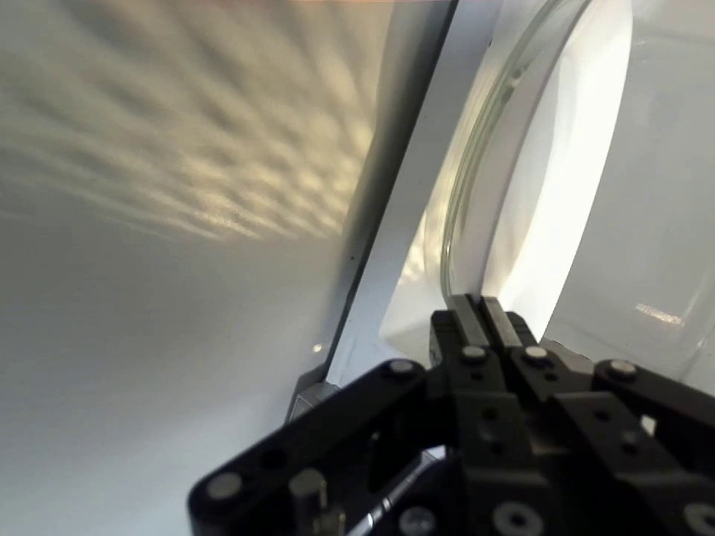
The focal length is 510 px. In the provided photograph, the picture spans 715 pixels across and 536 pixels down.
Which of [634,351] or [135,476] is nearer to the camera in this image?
[135,476]

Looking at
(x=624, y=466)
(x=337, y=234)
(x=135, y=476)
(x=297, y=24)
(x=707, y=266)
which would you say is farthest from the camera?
(x=707, y=266)

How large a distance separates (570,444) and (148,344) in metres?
0.20

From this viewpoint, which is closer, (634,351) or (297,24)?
(297,24)

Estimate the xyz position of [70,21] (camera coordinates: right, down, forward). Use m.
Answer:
(-0.088, -0.076, 0.159)

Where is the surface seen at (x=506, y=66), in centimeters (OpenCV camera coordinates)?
(8.7, -11.8, 29.6)

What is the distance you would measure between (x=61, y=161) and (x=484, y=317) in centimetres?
14.9

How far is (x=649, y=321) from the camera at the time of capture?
19.28 inches

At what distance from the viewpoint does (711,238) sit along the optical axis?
0.45 metres

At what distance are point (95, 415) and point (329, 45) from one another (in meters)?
0.20

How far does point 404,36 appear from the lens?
11.28 inches

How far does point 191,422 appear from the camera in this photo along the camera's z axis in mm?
290

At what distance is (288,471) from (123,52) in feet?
0.50

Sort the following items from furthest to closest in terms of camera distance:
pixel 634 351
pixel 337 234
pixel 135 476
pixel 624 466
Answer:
pixel 634 351, pixel 337 234, pixel 135 476, pixel 624 466

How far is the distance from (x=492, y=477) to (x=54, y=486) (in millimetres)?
231

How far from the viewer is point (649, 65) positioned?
1.518ft

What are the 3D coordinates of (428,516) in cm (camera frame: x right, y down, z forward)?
(1.1, 3.7, 7.6)

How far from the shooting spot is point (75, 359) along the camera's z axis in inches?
8.38

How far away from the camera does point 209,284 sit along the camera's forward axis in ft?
0.83

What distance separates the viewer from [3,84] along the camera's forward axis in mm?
153

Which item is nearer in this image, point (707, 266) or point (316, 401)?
point (316, 401)

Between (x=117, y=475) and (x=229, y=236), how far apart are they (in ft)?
0.44

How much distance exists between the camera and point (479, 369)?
116 mm
